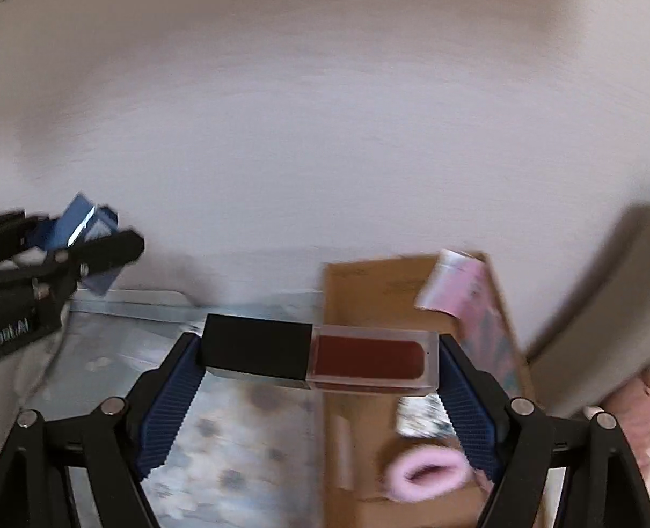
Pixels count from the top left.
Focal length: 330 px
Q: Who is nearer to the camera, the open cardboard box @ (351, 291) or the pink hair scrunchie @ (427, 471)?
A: the pink hair scrunchie
